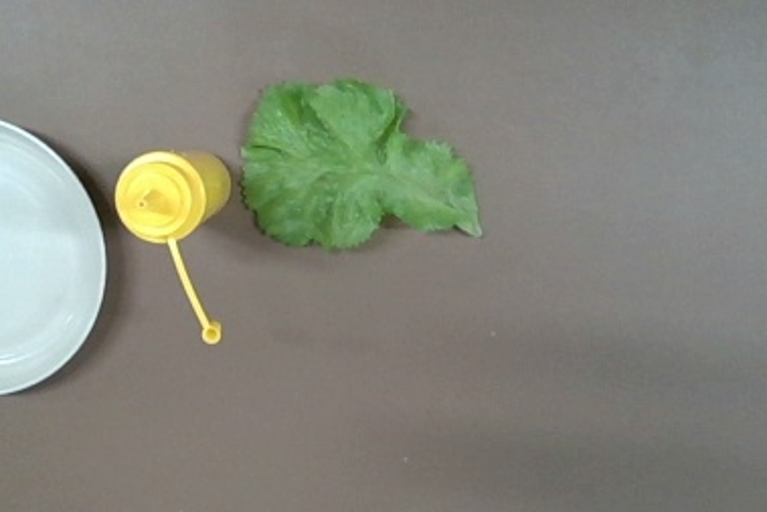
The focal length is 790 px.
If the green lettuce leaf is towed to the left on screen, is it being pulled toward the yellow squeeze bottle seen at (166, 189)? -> Yes
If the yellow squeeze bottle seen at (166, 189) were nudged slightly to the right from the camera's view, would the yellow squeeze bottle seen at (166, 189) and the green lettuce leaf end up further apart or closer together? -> Closer together
